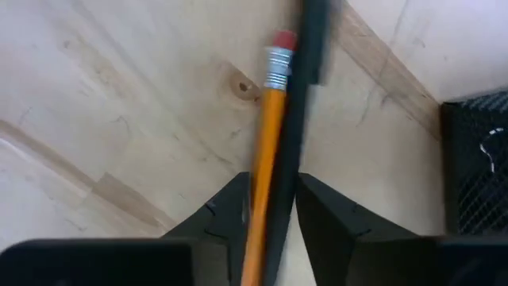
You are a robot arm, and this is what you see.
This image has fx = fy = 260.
jaw alignment to the black pen @ (298, 119): Right: 0.006 m, up: 0.030 m
the orange pencil @ (266, 147) left-right offset: Left: 0.006 m
the black pen @ (298, 119) z-depth: 0.095 m
camera depth of the orange pencil @ (266, 147): 0.096 m
